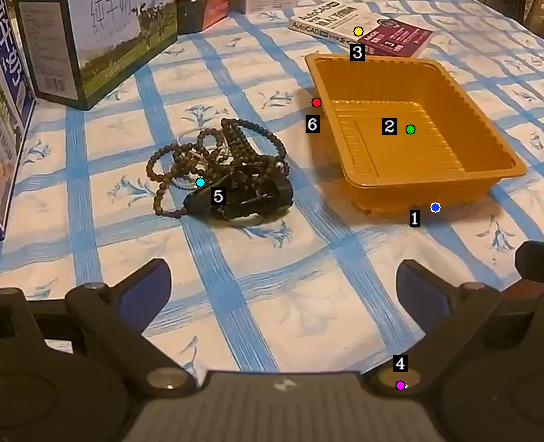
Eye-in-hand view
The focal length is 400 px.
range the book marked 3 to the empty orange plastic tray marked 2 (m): 0.306
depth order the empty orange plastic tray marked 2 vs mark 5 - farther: empty orange plastic tray marked 2
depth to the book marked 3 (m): 0.697
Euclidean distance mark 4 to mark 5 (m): 0.392
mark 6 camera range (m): 0.550
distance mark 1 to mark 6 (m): 0.238
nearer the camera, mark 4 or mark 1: mark 4
